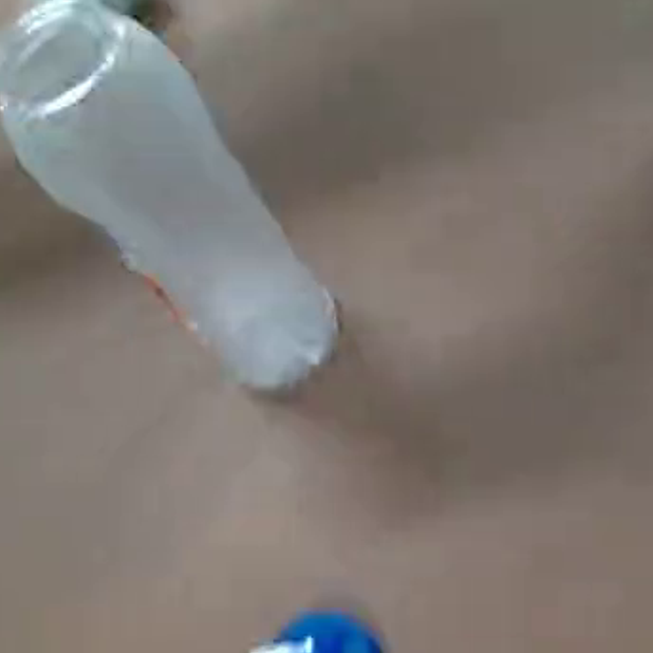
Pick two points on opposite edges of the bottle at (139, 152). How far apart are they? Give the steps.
Actual size ≈ 23.6 cm
Endpoints: (11, 24), (333, 346)
Apparent size = sqrt((333 - 11)^2 + (346 - 24)^2) = 455 px
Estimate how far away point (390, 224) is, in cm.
51.0
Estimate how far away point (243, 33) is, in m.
0.659
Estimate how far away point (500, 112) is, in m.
0.519
